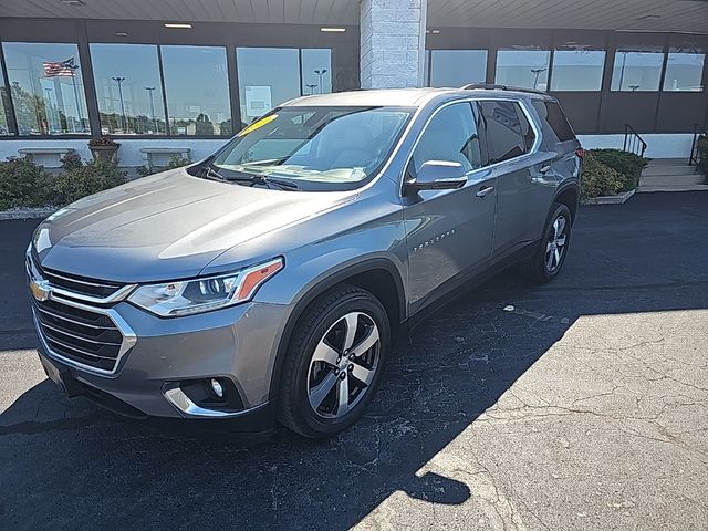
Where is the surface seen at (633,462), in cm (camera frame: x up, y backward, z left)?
(-100, -258, -142)

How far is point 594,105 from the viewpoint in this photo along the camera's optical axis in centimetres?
1365

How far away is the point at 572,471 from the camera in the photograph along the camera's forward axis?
2523mm

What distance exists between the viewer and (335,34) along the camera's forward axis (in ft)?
39.1

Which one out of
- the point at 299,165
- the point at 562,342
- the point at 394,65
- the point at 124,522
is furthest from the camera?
the point at 394,65

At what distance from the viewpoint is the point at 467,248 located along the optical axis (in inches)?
141

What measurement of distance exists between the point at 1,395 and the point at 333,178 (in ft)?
8.20

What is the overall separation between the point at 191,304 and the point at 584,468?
2.07 m

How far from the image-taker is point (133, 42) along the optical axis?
37.3 feet

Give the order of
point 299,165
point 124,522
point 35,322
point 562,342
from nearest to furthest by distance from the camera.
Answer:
point 124,522
point 35,322
point 299,165
point 562,342

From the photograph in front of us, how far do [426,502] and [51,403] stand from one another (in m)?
2.35

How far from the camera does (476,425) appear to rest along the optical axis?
9.50 feet

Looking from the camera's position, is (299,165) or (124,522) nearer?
(124,522)

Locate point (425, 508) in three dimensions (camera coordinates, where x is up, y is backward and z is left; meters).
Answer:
(-1.10, -2.30, -0.32)

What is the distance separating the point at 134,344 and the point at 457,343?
8.09 ft

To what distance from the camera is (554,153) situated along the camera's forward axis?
4.73 meters

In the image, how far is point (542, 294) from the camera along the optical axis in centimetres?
488

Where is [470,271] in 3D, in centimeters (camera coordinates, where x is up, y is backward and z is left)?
(-4, -373, -86)

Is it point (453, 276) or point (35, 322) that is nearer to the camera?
point (35, 322)

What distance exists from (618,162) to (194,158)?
9.26 metres

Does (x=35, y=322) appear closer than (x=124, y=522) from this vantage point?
No

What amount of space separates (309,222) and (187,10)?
9.40 m

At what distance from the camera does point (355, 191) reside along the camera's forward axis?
281cm
